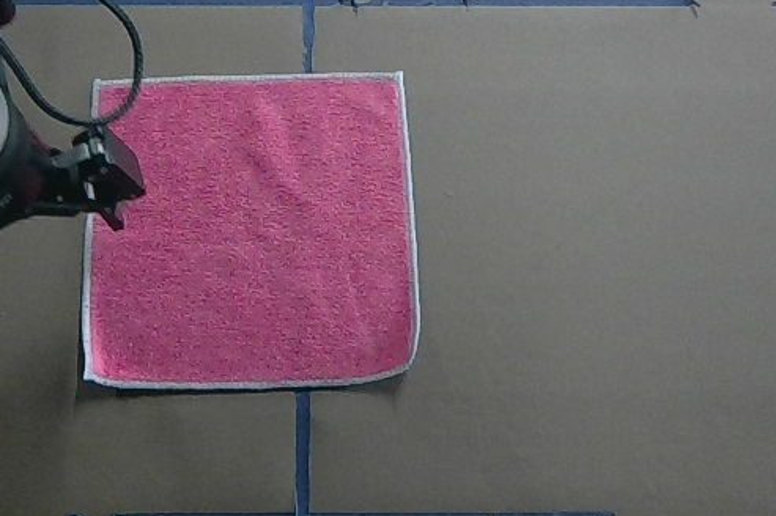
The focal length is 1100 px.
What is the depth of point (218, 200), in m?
0.831
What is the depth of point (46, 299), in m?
0.813
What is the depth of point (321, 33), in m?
0.889
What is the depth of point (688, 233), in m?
0.831
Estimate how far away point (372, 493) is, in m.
0.764
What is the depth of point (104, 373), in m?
0.783
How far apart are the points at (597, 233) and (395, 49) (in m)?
0.214
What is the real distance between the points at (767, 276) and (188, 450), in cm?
44.4
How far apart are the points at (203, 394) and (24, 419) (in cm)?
12.8
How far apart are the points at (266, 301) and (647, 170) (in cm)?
31.1
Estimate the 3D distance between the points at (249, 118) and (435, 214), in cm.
16.2
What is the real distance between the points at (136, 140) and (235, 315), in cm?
15.8
